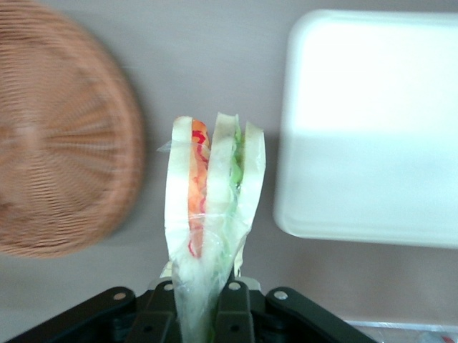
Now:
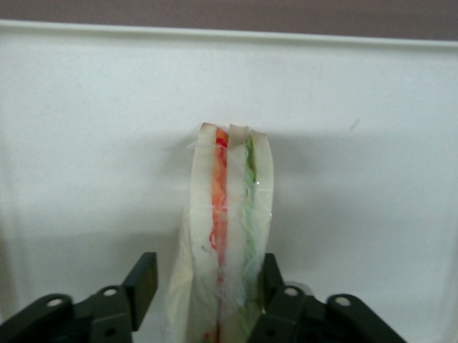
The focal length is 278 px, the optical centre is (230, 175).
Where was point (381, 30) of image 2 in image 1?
out of view
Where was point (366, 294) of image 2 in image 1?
out of view
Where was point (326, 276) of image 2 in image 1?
out of view
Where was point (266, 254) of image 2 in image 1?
on the gripper
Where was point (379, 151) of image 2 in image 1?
out of view
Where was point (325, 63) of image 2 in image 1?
out of view
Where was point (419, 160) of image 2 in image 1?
out of view
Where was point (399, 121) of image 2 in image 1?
out of view
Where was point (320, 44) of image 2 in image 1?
out of view
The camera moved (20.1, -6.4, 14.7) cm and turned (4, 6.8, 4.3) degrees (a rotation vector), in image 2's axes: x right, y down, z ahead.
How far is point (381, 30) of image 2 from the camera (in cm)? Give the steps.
Same point in image 1: out of view, so can't triangulate
Depth by eye ≈ 18.6 cm
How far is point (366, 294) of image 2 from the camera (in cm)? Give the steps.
Same point in image 1: out of view, so can't triangulate
Depth by eye ≈ 23.6 cm
